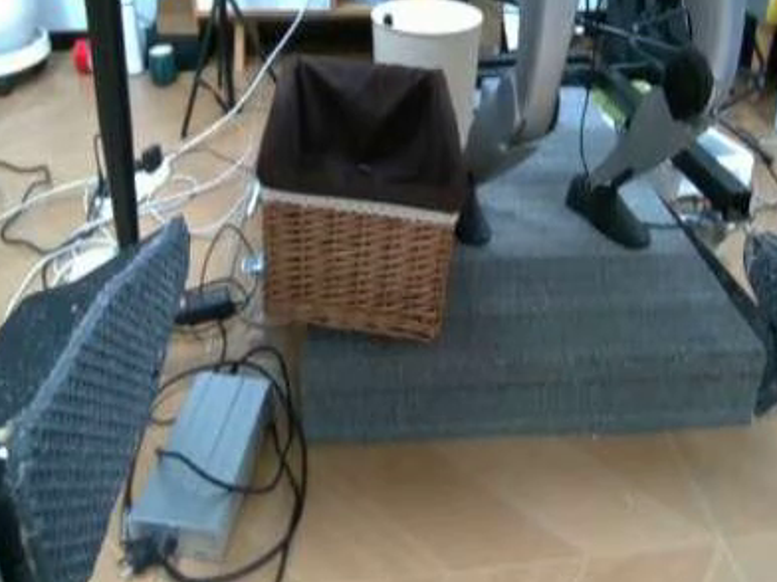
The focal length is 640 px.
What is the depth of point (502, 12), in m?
2.16
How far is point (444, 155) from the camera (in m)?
1.11
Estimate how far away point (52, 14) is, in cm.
250.1
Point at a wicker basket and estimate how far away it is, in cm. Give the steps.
Pixel: (357, 216)
Edges: (264, 256), (447, 278)
Apparent size = √((447 - 264)² + (278 - 256)²) = 184 px
True size ≈ 29.3 cm
Distance = focal length · true size / apparent size = 640 · 29.3 / 184 = 101.9 cm
